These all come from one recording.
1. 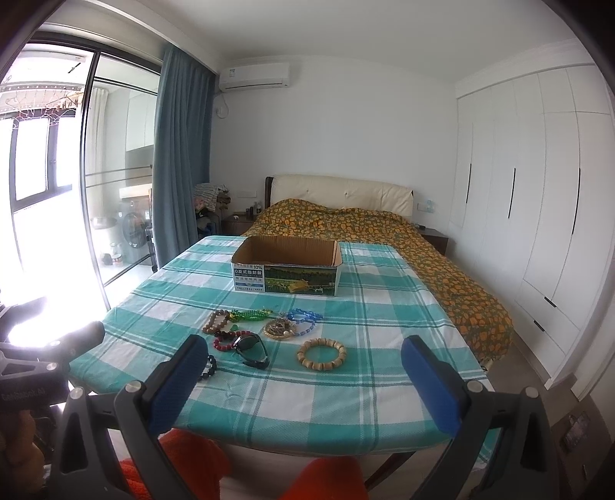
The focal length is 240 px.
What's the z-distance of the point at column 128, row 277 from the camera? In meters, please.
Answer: Maybe 1.75 m.
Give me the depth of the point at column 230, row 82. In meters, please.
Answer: That's 2.07 m.
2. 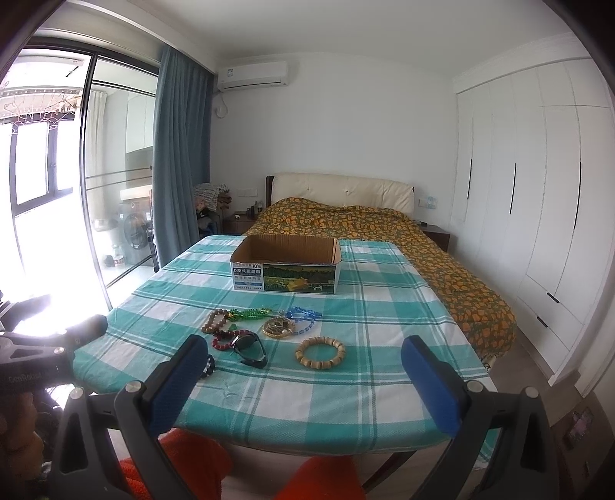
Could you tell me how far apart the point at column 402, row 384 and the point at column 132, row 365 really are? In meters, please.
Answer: I'd say 0.49 m.
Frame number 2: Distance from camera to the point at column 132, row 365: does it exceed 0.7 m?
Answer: No.
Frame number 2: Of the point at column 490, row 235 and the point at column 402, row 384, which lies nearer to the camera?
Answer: That's the point at column 402, row 384.
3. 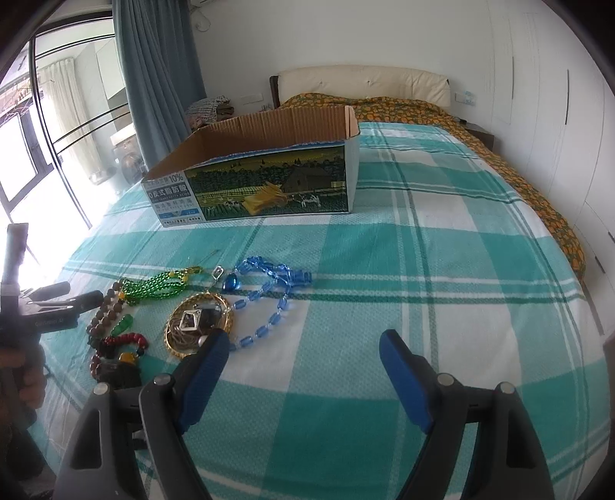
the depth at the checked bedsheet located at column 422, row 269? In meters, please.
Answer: Its depth is about 0.19 m.
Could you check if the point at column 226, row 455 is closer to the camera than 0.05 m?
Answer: No.
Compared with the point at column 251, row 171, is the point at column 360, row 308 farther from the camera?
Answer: No.
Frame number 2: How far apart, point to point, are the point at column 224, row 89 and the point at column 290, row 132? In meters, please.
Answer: That's roughly 1.05 m.
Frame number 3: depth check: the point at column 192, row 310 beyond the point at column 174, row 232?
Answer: No.
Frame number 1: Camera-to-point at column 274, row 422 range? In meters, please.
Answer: 0.28 m or so.
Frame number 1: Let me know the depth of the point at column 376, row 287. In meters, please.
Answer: The camera is 0.67 m from the point at column 376, row 287.
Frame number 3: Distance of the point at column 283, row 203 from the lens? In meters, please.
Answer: 0.26 m or so.
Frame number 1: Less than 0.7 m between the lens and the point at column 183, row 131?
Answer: No.
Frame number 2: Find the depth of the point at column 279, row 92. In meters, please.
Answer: Around 2.27 m.
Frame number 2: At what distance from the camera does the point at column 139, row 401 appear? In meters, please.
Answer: Estimated at 0.06 m.
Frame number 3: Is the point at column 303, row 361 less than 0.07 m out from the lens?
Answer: No.
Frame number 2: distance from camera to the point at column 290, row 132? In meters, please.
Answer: The camera is 2.47 m from the point at column 290, row 132.
